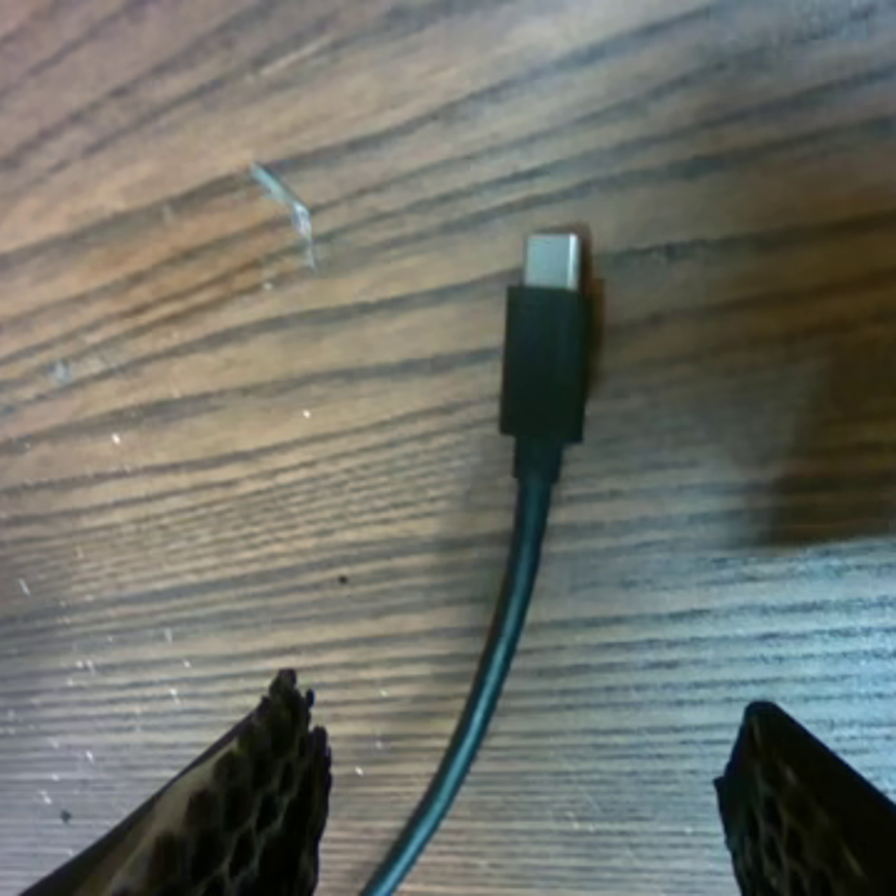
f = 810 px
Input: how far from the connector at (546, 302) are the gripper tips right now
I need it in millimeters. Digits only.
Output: 54
